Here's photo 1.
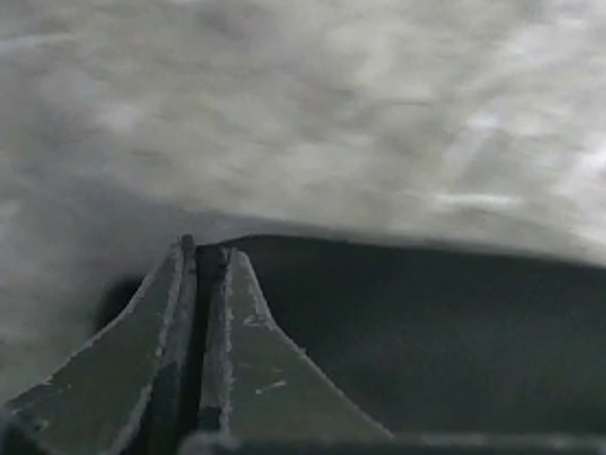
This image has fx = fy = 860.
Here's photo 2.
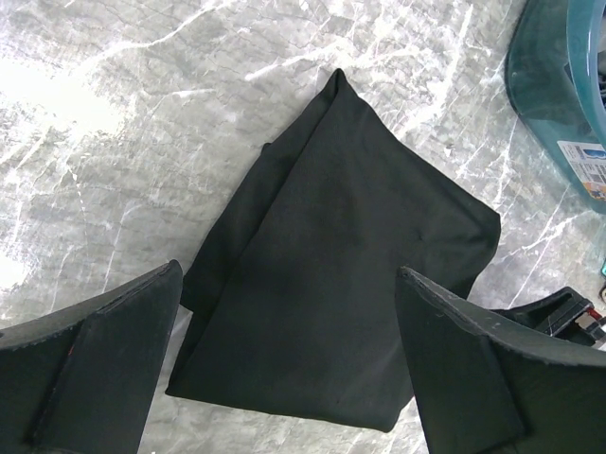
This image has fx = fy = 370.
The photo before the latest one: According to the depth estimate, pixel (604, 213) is 25 cm from the camera.
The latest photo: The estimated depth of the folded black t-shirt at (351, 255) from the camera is 29 cm.
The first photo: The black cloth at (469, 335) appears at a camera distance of 23 cm.
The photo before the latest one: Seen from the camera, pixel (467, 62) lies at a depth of 20 cm.
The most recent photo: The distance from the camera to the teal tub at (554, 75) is 31 cm.
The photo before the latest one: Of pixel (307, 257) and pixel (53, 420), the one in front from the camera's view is pixel (53, 420).
